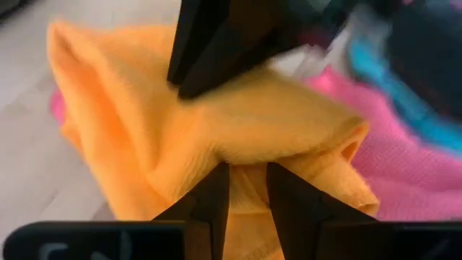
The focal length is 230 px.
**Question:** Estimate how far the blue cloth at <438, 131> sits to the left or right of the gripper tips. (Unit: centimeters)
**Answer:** The lateral shift required before the jaws line up with the blue cloth at <438, 131> is 11.4 centimeters to the right.

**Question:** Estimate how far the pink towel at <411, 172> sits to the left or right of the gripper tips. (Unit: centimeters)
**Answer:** The lateral shift required before the jaws line up with the pink towel at <411, 172> is 8.5 centimeters to the right.

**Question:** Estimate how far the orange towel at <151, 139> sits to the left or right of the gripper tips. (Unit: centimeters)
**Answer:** The lateral shift required before the jaws line up with the orange towel at <151, 139> is 5.0 centimeters to the left.

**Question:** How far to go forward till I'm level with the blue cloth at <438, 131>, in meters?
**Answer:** Moving straight along its axis, the tool tip reaches the level of the blue cloth at <438, 131> after 0.034 meters.

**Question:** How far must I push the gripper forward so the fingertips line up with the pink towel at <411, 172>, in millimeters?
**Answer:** The axial distance from the jaws to the pink towel at <411, 172> is 10 millimeters.

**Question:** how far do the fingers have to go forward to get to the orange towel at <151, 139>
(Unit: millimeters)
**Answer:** The forward distance from the fingertips along the tool axis to the orange towel at <151, 139> is 15 millimeters.

